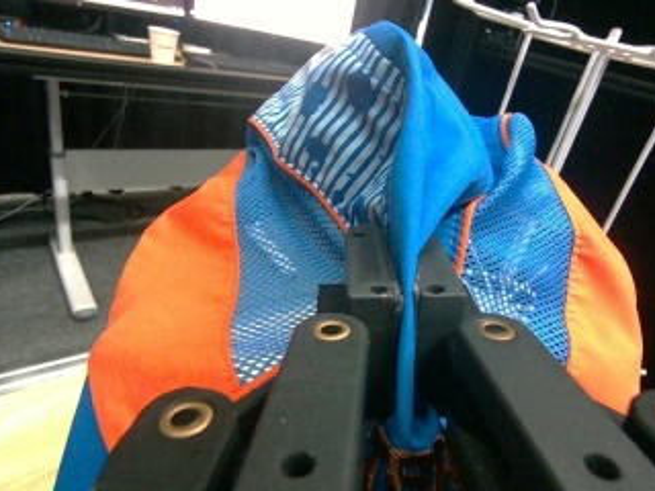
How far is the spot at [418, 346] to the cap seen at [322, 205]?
6.6 cm
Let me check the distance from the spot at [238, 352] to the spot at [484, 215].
7.8 cm
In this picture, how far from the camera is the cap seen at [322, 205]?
13.7 cm
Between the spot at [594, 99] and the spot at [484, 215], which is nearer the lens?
the spot at [484, 215]
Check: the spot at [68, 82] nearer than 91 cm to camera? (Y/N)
N
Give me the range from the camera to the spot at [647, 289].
116.6 cm
